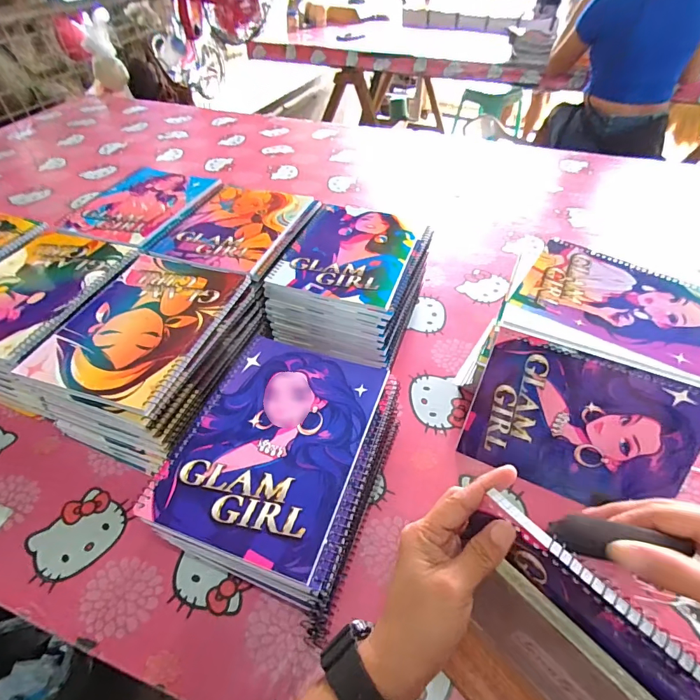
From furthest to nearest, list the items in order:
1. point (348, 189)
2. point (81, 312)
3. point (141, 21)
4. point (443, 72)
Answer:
1. point (443, 72)
2. point (141, 21)
3. point (348, 189)
4. point (81, 312)

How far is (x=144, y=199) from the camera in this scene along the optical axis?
2.031ft

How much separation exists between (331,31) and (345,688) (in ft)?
9.192

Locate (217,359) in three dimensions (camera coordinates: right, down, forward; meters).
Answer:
(-0.146, 0.010, 0.451)

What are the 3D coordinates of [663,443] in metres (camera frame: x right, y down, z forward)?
(0.291, 0.087, 0.380)

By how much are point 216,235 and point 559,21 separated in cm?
206.3

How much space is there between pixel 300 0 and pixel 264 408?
2.638 m

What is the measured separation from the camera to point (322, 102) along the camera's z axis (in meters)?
2.474

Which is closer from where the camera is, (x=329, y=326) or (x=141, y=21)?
(x=329, y=326)

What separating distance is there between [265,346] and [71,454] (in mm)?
248

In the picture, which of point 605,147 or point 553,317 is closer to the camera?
point 553,317

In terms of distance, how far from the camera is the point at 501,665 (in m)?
0.322

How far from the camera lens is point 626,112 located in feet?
4.634

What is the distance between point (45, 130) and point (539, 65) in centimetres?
172.8

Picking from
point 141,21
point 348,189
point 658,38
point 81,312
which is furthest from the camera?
point 141,21

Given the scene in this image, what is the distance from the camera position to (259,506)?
31.4cm

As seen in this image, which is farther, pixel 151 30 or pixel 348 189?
pixel 151 30

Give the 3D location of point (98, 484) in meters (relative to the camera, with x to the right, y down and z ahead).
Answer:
(-0.262, 0.141, 0.428)

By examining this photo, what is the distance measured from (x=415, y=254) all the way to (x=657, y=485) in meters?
0.350

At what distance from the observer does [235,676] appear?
32.2 centimetres

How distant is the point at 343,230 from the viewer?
0.551 metres

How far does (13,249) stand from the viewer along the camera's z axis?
52.8cm

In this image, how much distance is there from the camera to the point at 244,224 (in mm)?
564
